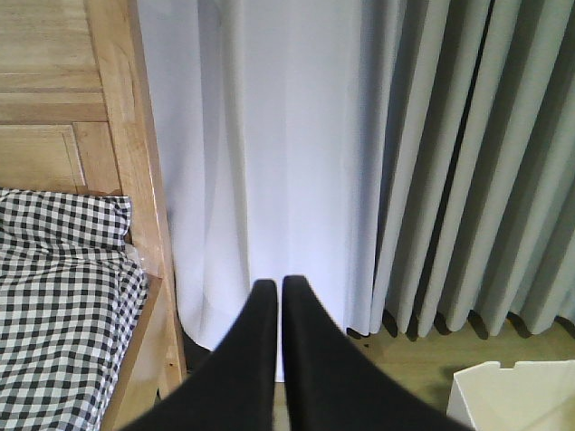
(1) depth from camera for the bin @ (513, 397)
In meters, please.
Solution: Approximately 0.745 m.
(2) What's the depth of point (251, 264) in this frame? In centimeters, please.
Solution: Approximately 97.8 cm.
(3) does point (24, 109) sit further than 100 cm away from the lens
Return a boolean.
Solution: False
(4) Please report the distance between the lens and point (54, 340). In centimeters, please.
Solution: Approximately 64.7 cm.
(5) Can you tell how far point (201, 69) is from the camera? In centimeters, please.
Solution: Approximately 88.4 cm.
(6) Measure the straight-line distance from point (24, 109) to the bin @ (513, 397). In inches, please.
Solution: Approximately 37.2 in.
